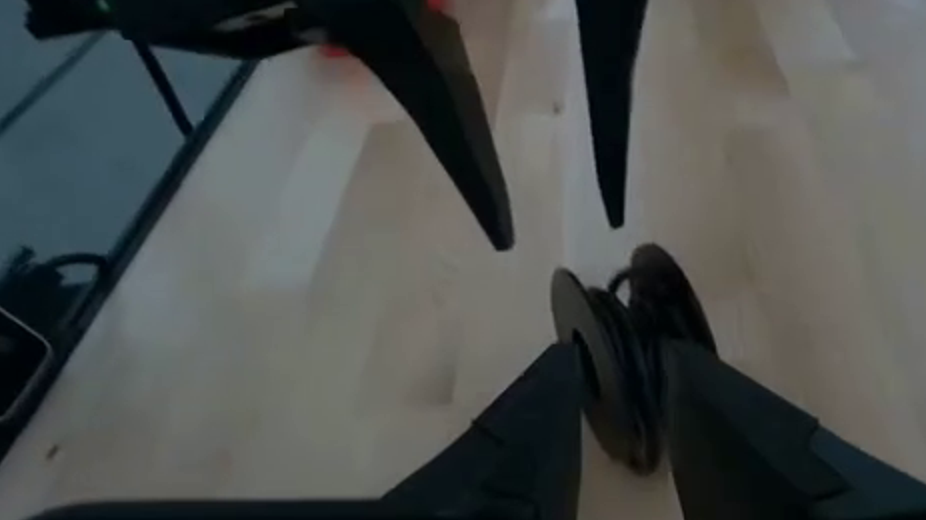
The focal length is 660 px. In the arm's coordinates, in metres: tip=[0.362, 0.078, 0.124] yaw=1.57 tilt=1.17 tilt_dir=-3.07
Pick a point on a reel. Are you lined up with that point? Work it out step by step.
Reel: pixel (617, 333)
Going straight down, the gripper lands: below the picture
Gap right in the picture ~ -0.005 m
Gap up in the picture ~ 0.066 m
Picture right, in the arm's axes = (cos(yaw), sin(yaw)) = (cos(1.57), sin(1.57)) = (0.001, 1.000)
Picture up, in the arm's axes = (-sin(yaw), cos(yaw)) = (-1.000, 0.001)
Move = gap right * picture right + gap up * picture up = -0.005 * (0.001, 1.000) + 0.066 * (-1.000, 0.001) = (-0.066, -0.005) m
New position = tip + move = (0.362, 0.078) + (-0.066, -0.005) = (0.296, 0.073) m
Distance to move = sqrt((-0.066)**2 + (-0.005)**2) = 0.066 m
Lined up (within 0.02 m)? 0.066 >= 0.02, so no
